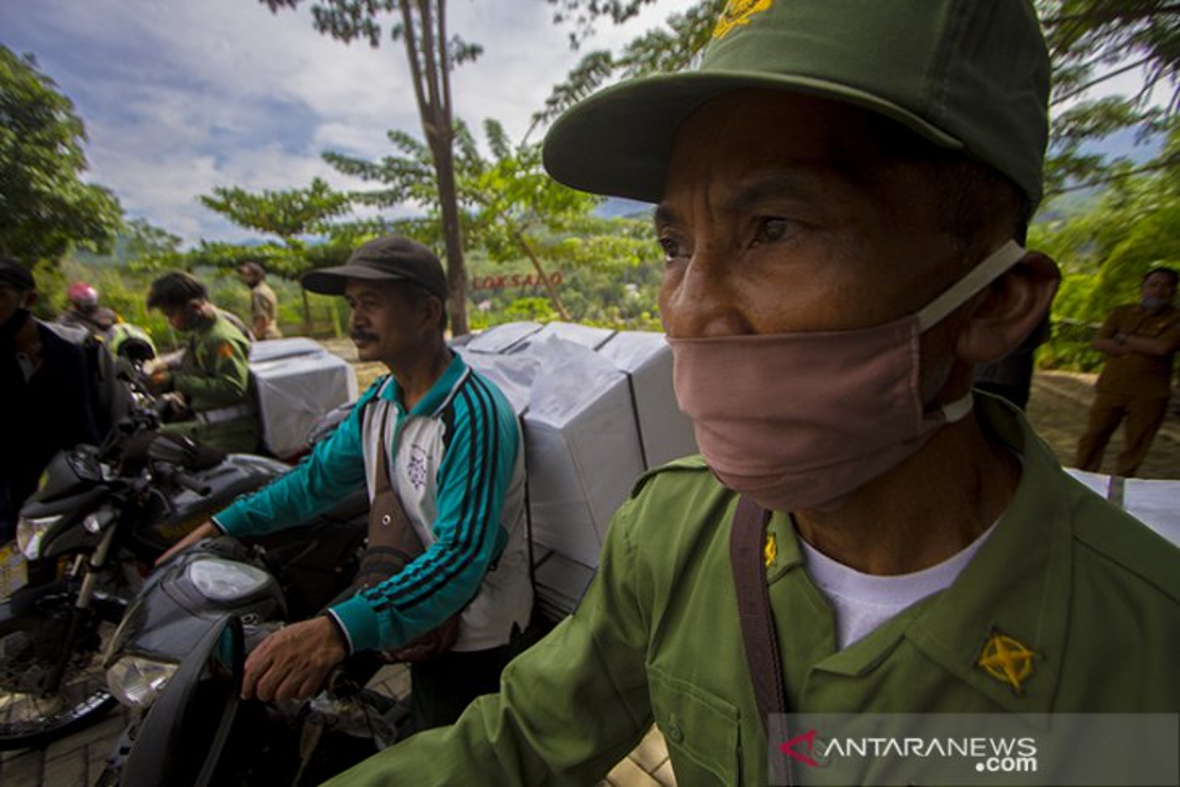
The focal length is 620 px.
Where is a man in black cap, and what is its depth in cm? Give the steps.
Pixel: (414, 483)
Opposite edges: (409, 241), (414, 726)
Apparent size = sqrt((414 - 409)^2 + (726 - 241)^2) = 485 px
Physical size: about 81.4 cm
Distance = focal length * physical size / apparent size = 620 * 81.4 / 485 = 104.1 cm
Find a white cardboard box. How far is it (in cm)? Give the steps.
Pixel: (585, 424)
Opposite edges: (569, 324), (595, 566)
Apparent size = sqrt((595 - 569)^2 + (566 - 324)^2) = 243 px
Physical size: about 45.5 cm
Distance = focal length * physical size / apparent size = 620 * 45.5 / 243 = 116.1 cm
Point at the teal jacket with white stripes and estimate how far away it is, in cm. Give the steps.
Pixel: (434, 496)
Opposite edges: (362, 396), (495, 645)
Apparent size = sqrt((495 - 362)^2 + (645 - 396)^2) = 282 px
Physical size: about 46.7 cm
Distance = focal length * physical size / apparent size = 620 * 46.7 / 282 = 102.7 cm
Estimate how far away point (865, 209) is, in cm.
46.8
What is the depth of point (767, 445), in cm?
51.4
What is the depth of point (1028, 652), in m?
0.465
